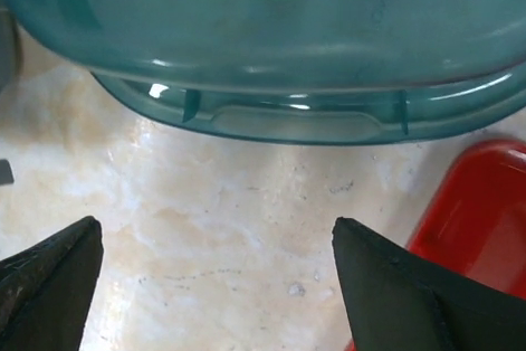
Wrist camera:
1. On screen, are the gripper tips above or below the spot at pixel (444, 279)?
above
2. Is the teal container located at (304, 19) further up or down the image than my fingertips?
up
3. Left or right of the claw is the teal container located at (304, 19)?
right
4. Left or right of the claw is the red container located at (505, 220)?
right
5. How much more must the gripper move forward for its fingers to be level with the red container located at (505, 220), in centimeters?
2.4 centimeters
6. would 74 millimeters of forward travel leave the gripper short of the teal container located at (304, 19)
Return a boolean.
true
